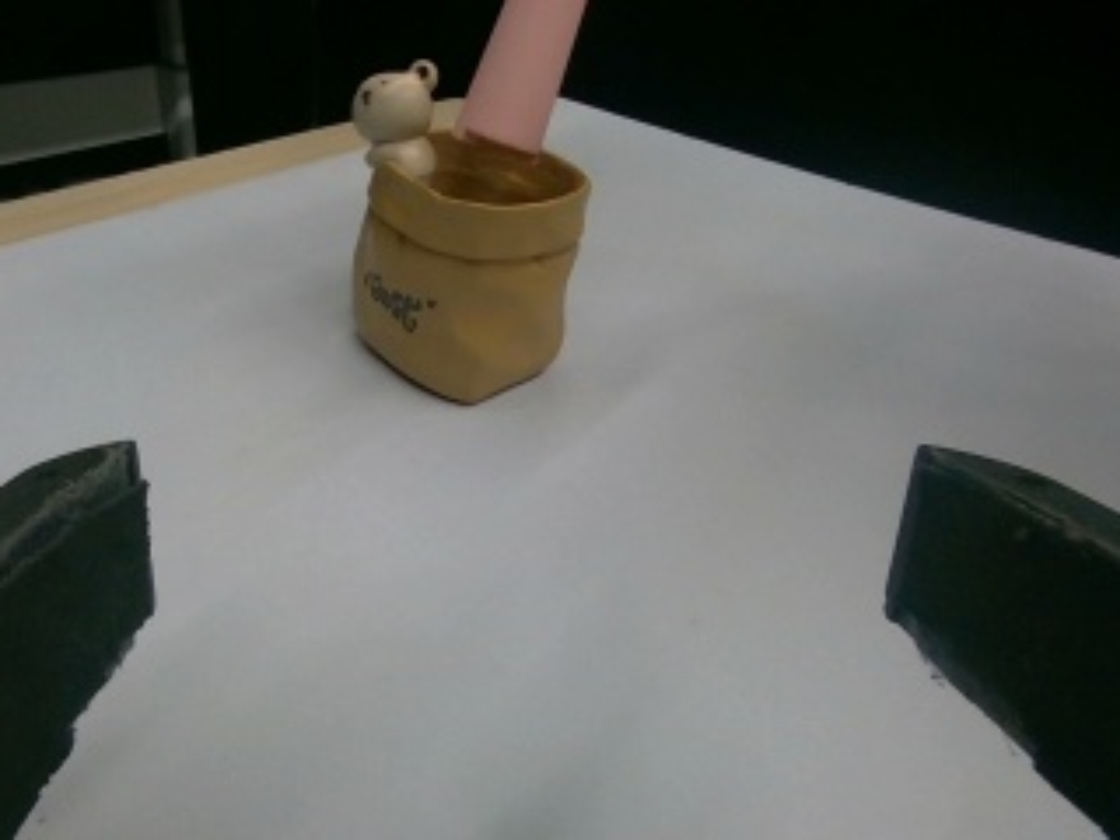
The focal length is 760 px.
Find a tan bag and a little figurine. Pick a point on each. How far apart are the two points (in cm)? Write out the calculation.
Tan bag: pixel (470, 236), depth ≈ 24.2 cm
Little figurine: pixel (393, 99), depth ≈ 24.9 cm
Offset in the image plane ≈ 5.3 cm
Depth offset = 24.9 - 24.2 = 0.7 cm
Straight-line distance = √(offset in the image plane² + depth offset²) = √(5.3² + 0.7²) = 5.3 cm
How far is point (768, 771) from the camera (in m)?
0.180
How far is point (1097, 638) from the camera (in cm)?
6.6
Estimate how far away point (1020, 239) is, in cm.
48.6
